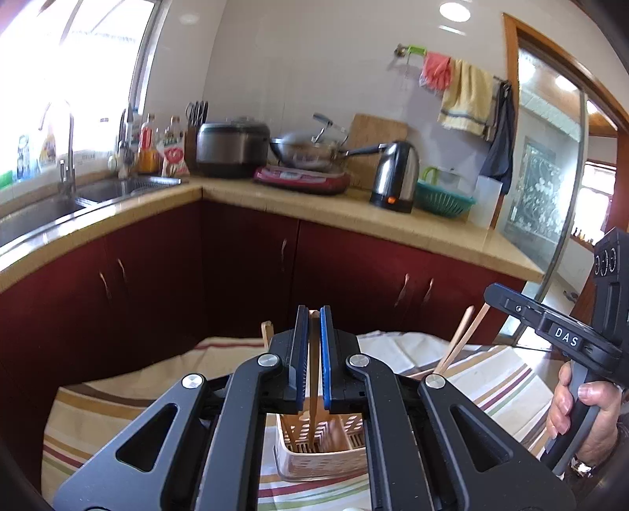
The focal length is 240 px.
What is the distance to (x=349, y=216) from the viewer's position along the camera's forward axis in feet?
2.015

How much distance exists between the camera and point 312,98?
3.404 ft

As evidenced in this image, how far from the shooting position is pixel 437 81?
742 millimetres

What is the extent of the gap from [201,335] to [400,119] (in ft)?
4.299

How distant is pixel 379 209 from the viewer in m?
0.738

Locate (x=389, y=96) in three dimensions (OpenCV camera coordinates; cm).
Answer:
(35.3, -74.4, 93.0)

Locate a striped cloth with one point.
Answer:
(118, 397)

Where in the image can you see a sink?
(59, 204)

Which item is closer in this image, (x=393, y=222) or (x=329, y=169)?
(x=393, y=222)

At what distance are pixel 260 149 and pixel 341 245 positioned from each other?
532 millimetres

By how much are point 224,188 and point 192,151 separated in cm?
37.9

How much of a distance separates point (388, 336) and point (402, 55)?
3.954ft

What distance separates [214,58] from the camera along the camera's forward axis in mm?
1056

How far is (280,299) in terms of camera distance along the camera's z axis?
2.591ft

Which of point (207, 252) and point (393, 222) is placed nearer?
point (393, 222)

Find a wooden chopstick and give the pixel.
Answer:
(313, 397)

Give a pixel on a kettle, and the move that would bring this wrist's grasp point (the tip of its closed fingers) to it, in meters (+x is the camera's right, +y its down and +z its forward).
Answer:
(395,177), offset (0.248, -0.268, 0.559)

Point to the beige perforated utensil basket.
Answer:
(322, 462)

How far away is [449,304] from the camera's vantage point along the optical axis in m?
0.635

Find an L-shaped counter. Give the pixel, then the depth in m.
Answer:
[393,220], 0.644 m

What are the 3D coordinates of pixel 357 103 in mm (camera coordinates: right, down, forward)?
(204, -721, 988)

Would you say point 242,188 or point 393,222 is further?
point 242,188

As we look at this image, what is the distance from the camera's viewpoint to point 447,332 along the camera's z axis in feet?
2.202
